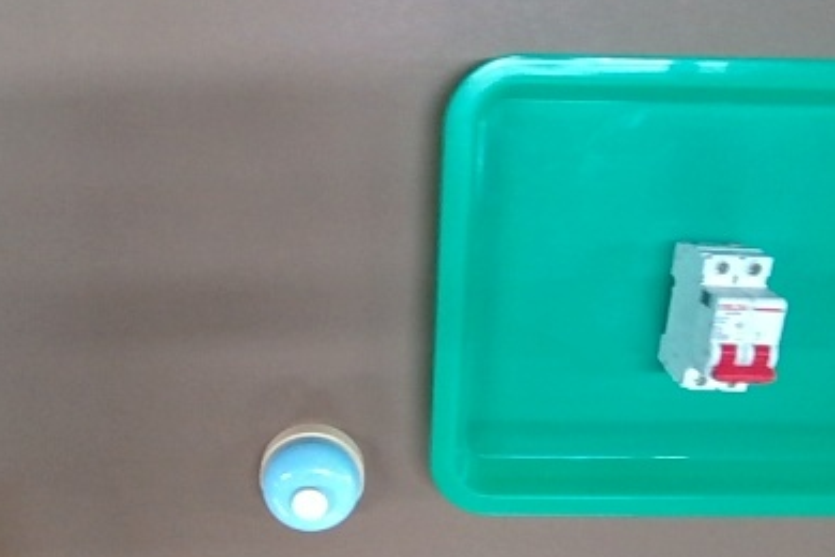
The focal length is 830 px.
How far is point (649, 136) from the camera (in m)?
0.451
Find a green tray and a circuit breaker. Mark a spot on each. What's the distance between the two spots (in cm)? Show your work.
Green tray: at (536, 440), depth ≈ 51.3 cm
Circuit breaker: at (722, 318), depth ≈ 41.9 cm
Offset across the image ≈ 10.6 cm
Depth offset = 51.3 - 41.9 = 9.4 cm
Total distance = √(offset across the image² + depth offset²) = √(10.6² + 9.4²) = 14.2 cm
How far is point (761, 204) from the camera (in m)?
0.464
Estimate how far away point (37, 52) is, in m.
0.432
